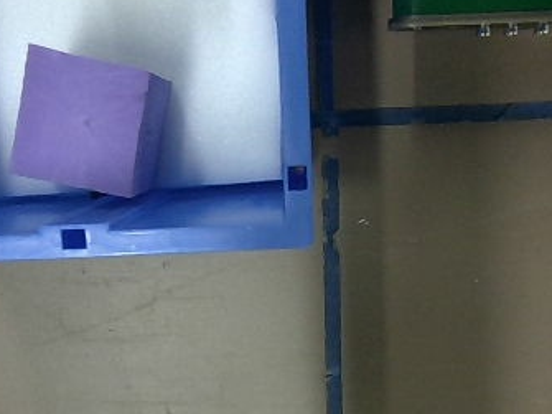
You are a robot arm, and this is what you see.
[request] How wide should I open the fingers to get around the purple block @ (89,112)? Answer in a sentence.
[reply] Width-wise, the purple block @ (89,112) comes in at 6.9 cm.
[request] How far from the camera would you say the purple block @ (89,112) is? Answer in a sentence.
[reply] Measured from the camera, the purple block @ (89,112) is 35.8 cm away.
